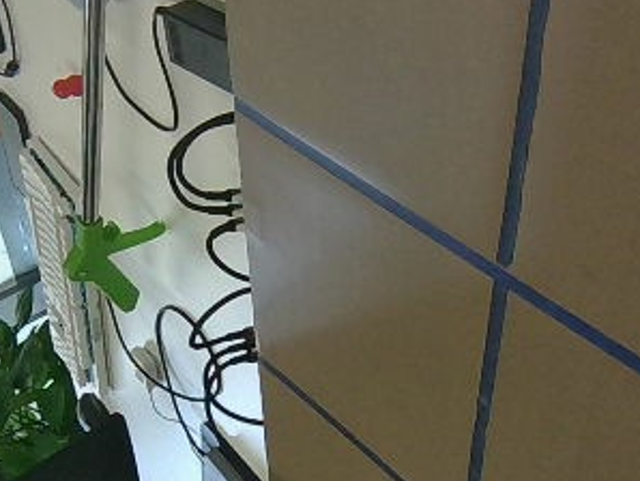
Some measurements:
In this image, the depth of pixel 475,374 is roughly 592mm.
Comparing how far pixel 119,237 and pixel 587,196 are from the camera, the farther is pixel 119,237.
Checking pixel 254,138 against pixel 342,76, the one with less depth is pixel 342,76.
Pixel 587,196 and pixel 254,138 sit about 275mm from each other.
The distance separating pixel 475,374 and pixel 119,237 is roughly 525mm.
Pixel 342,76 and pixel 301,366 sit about 277mm from each other.
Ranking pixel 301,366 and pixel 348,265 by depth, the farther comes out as pixel 301,366.
